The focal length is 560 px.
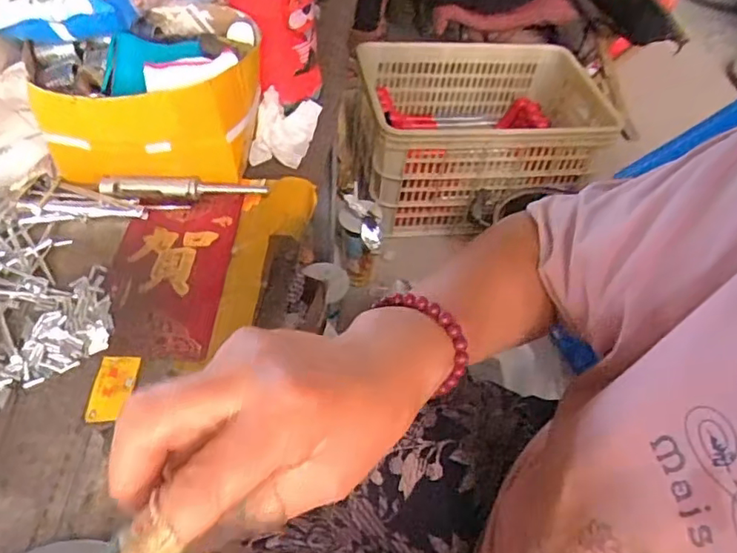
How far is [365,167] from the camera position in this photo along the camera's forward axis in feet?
4.140

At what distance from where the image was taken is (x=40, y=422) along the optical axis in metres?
0.338

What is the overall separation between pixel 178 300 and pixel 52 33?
0.769 ft

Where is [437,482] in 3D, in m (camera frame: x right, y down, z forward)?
(0.057, 0.170, 0.463)

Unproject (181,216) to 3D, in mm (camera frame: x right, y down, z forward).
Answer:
(-152, -49, 457)

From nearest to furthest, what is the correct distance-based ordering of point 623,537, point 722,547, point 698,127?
point 722,547 → point 623,537 → point 698,127

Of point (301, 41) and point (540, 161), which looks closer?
point (301, 41)

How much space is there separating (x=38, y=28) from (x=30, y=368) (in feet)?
0.849

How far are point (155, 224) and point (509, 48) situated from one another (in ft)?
3.938

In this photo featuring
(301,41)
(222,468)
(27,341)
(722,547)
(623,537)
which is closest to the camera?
(222,468)

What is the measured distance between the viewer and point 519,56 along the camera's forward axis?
1.390 meters

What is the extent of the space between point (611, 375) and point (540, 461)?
76 millimetres

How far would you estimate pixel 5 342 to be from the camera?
14.67 inches

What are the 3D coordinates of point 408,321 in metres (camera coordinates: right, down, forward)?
(0.022, 0.024, 0.305)

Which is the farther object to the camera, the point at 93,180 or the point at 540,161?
the point at 540,161

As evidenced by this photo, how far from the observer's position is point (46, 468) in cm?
32.1

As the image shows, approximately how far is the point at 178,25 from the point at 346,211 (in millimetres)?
563

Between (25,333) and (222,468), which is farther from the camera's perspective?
(25,333)

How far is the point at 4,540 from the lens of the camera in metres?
0.295

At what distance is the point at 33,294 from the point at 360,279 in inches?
31.52

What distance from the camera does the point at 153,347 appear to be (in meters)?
0.371

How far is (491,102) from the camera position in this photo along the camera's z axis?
1.448m

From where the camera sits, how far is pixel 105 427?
1.108 feet
